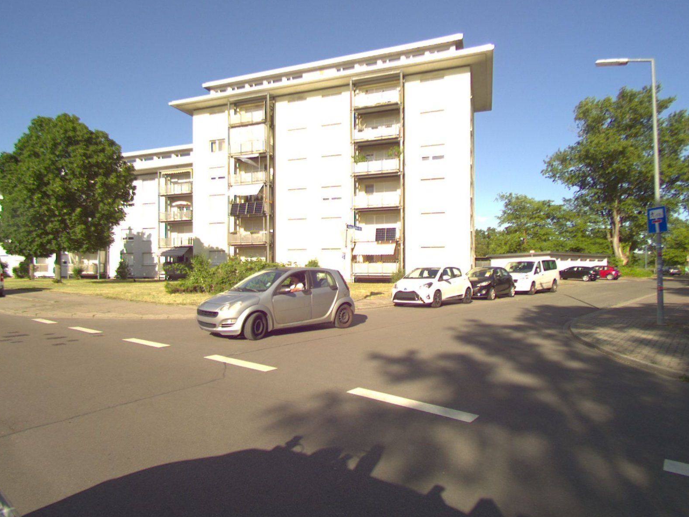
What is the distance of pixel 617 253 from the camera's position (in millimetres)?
59256

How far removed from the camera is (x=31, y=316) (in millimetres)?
11707

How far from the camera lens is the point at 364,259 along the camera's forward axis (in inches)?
1523

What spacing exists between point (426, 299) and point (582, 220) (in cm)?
5377

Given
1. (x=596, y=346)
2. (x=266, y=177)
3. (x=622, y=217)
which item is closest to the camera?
(x=596, y=346)

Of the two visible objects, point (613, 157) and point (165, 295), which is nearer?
point (165, 295)

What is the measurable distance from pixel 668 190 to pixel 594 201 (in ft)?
25.5

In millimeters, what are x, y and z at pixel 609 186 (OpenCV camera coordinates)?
(33510, -8950, 57677)

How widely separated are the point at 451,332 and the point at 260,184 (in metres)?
32.5

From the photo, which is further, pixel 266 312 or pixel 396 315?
pixel 396 315

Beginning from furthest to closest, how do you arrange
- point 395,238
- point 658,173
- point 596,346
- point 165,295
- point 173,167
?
point 658,173
point 173,167
point 395,238
point 165,295
point 596,346

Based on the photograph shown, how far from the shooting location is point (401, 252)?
117ft

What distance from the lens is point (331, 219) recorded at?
3943 centimetres

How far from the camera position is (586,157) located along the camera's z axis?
55662 mm

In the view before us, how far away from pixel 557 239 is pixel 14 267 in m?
69.6

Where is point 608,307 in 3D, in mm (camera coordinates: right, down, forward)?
(9936, 1792, 17152)

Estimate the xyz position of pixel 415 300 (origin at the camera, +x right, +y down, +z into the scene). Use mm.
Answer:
(2426, 1406, 15214)

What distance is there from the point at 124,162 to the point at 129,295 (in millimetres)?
17079

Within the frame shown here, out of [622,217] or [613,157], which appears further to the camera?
[622,217]

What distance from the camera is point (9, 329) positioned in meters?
9.20

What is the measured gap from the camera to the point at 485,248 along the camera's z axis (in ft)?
256

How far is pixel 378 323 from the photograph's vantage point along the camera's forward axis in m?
10.6

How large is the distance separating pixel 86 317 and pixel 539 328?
1200cm
